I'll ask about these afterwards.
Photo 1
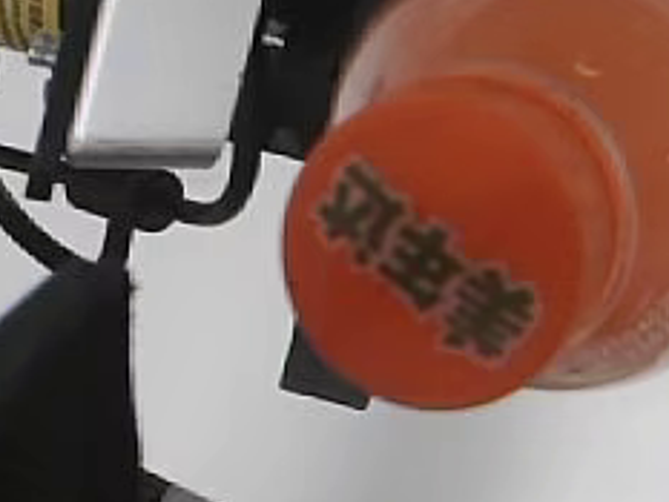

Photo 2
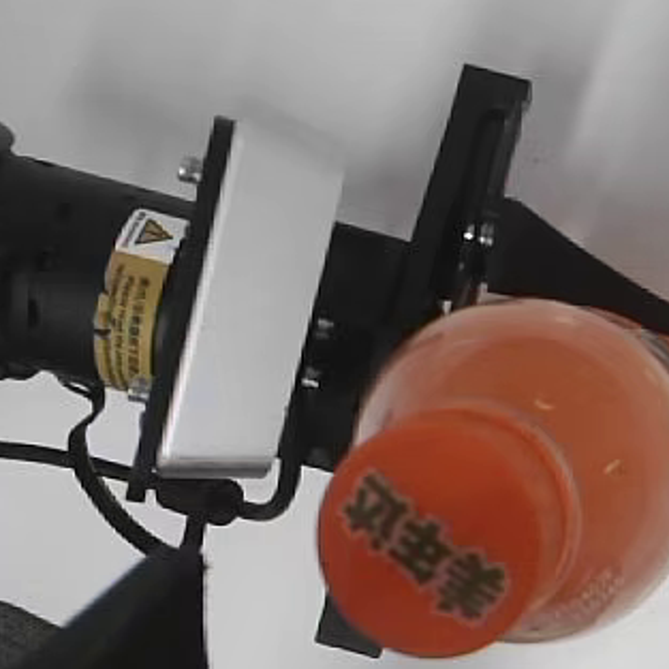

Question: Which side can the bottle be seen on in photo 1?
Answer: Right.

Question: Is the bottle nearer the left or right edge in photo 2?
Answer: Right.

